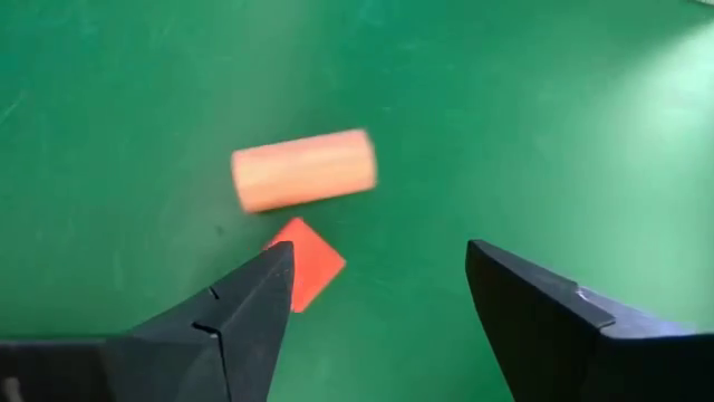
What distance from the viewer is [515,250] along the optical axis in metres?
0.208

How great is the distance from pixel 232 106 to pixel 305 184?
6.0cm

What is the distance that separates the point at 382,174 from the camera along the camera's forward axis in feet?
0.646

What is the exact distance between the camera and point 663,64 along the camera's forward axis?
229mm

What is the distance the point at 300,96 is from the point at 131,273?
0.397 ft

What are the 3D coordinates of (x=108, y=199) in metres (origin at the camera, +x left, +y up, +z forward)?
(0.119, 0.000, 0.175)

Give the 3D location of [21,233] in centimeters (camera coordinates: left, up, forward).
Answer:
(15.5, -1.6, 16.8)

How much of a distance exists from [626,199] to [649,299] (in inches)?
2.47

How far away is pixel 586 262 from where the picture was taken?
0.703 feet

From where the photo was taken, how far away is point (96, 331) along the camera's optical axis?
171 mm

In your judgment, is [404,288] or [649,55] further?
[649,55]

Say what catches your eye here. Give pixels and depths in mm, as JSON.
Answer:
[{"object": "small red block", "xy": [306, 266], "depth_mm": 168}, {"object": "tan cylinder block", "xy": [302, 169], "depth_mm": 166}]

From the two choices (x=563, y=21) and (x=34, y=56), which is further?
(x=563, y=21)

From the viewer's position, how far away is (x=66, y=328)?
16.9cm

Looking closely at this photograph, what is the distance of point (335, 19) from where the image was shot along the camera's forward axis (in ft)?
0.645

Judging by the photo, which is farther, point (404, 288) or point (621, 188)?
point (621, 188)

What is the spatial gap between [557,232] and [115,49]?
0.257 m

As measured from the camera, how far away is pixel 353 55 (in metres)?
0.197
